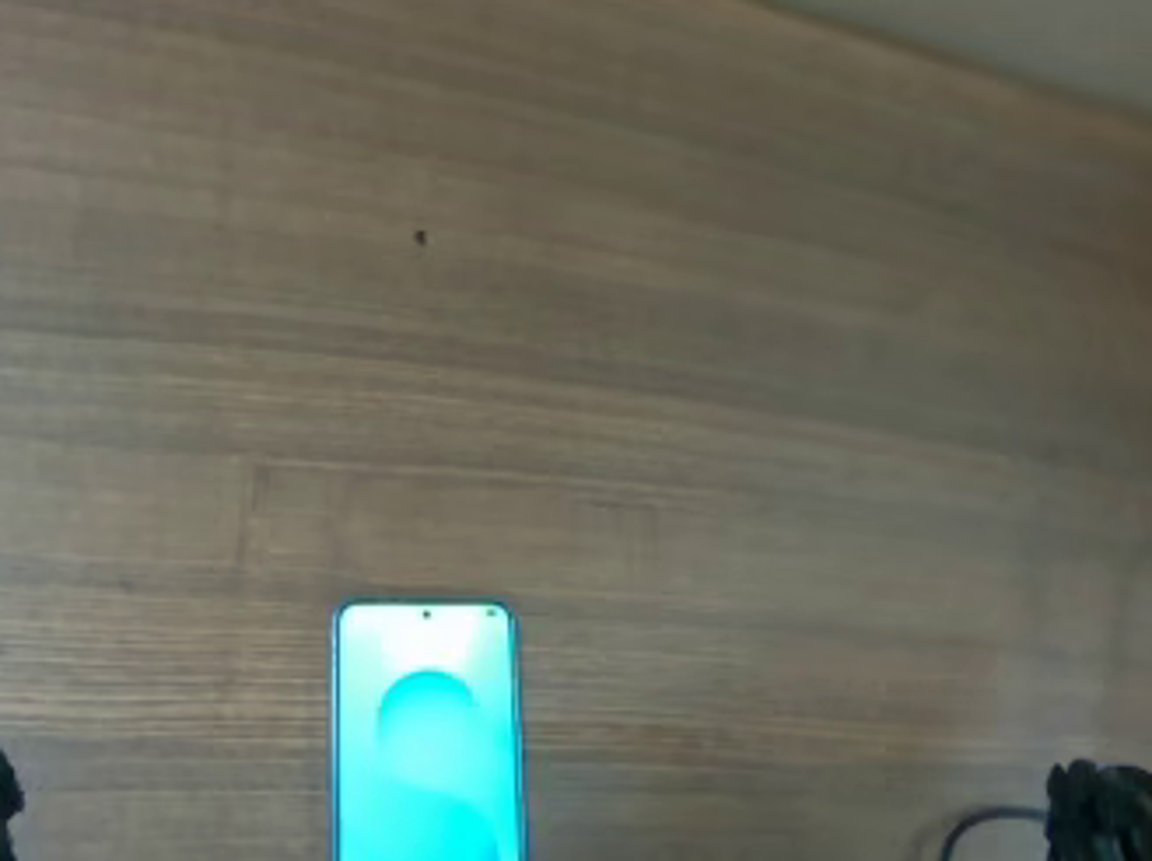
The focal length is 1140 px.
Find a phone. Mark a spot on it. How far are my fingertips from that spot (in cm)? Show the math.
Where the fingertips would meet: pixel (540, 817), depth ≈ 9.5 cm
Phone: pixel (428, 768), depth ≈ 41.3 cm
Ahead = object depth − fingertip depth = 41.3 − 9.5 = 31.8 cm
Right of the fingertips ≈ -4.4 cm
Down from the fingertips ≈ 9.5 cm
Total distance = √(ahead² + right² + down²) = √(31.8² + (-4.4)² + 9.5²) = 33.5 cm
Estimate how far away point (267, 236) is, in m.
0.460
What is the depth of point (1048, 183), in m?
0.642
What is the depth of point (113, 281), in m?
0.431
